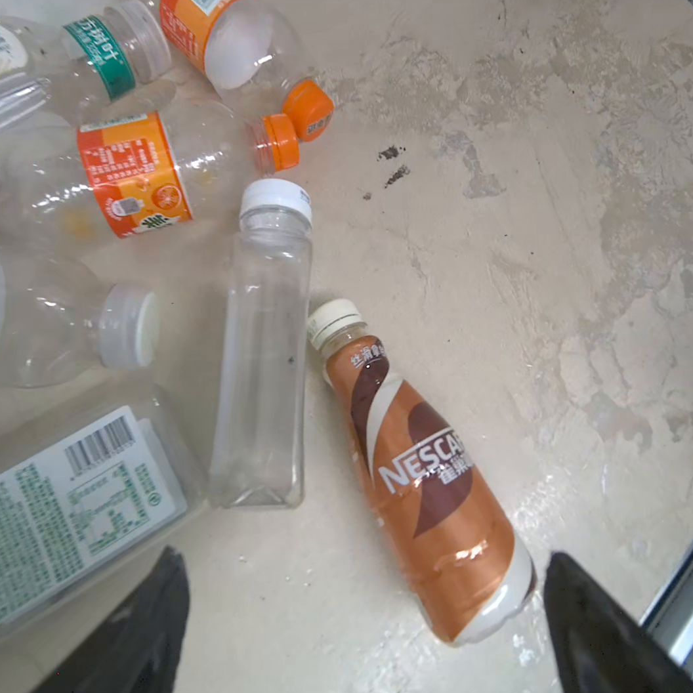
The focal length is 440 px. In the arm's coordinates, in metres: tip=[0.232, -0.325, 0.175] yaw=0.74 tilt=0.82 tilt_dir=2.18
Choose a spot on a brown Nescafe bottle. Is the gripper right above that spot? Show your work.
Brown Nescafe bottle: at (415, 479)
Spot straight below the gripper: (319, 523)
Error right in the picture ≈ 0.039 m
Error up in the picture ≈ 0.021 m
Picture right, in the arm's axes = (cos(yaw), sin(yaw)) = (cos(0.74), sin(0.74)) = (0.738, 0.674)
Picture up, in the arm's axes = (-sin(yaw), cos(yaw)) = (-0.674, 0.738)
Move = error right × picture right + error up × picture up = 0.039 × (0.738, 0.674) + 0.021 × (-0.674, 0.738) = (0.015, 0.042) m
Goal = tip + move = (0.232, -0.325) + (0.015, 0.042) = (0.247, -0.283) m
Distance to move = √(0.015² + 0.042²) = 0.045 m
Lined up (within 0.02 m)? 0.045 ≥ 0.02, so no
